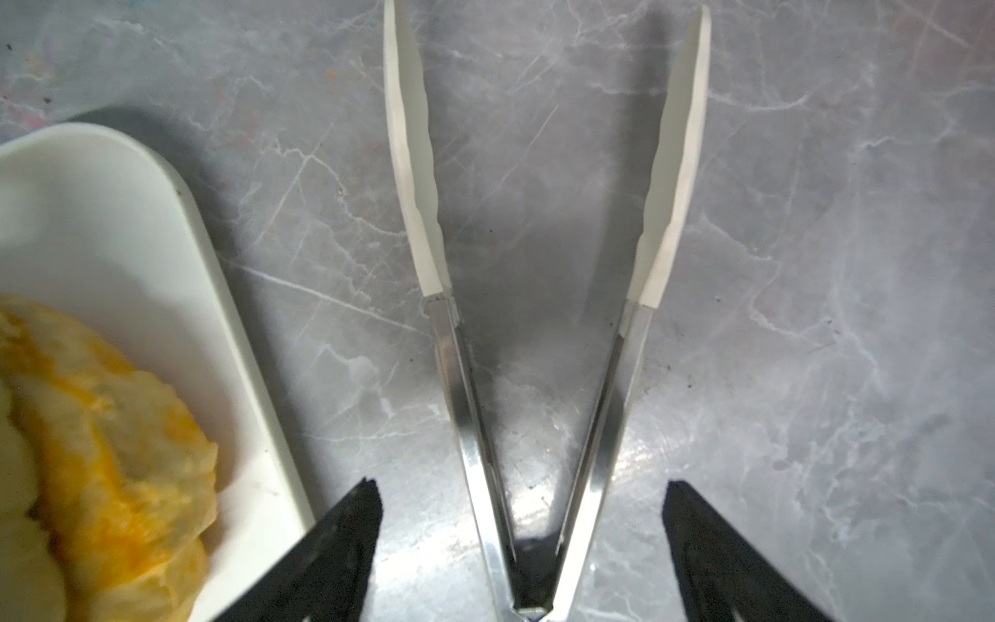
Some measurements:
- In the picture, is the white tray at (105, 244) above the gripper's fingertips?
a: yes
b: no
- a: yes
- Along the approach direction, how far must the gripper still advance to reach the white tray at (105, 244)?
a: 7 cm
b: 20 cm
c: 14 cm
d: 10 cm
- a: 7 cm
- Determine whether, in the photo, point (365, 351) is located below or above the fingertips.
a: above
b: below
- a: above
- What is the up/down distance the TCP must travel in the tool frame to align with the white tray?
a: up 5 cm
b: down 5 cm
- a: up 5 cm
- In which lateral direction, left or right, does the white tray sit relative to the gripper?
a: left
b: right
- a: left
